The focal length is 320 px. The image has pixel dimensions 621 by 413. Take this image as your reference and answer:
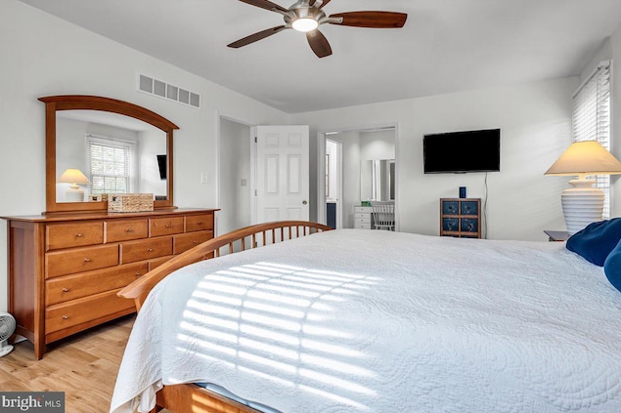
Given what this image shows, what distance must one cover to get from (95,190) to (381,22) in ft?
8.55

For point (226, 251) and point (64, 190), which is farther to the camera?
point (226, 251)

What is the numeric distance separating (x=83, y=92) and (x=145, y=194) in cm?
96

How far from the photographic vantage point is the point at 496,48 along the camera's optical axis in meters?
3.03

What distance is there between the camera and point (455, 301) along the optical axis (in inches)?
35.0

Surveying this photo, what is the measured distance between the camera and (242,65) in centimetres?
341

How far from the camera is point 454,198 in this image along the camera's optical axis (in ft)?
14.0

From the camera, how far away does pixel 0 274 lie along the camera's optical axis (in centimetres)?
221

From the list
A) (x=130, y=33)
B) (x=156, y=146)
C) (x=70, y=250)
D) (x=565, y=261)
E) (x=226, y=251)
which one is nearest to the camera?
(x=565, y=261)

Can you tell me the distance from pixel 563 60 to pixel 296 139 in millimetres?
3182

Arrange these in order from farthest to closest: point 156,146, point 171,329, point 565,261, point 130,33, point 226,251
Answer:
point 226,251
point 156,146
point 130,33
point 565,261
point 171,329

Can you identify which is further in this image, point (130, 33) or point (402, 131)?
point (402, 131)

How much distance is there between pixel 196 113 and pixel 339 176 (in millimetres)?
3469

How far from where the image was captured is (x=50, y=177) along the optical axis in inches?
95.4

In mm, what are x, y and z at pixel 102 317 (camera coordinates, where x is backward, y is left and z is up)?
(-2376, 1539, -824)

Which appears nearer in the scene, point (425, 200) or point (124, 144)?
point (124, 144)

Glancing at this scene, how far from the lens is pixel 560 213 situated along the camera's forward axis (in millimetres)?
3853

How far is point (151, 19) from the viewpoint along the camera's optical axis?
2509mm

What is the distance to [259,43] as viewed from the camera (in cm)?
290

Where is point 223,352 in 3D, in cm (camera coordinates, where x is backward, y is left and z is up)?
(-102, 28, -47)

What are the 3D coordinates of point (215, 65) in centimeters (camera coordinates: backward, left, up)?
(-341, 101, 150)

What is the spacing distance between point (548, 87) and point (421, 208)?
206cm

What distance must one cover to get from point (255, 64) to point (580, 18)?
2827 millimetres
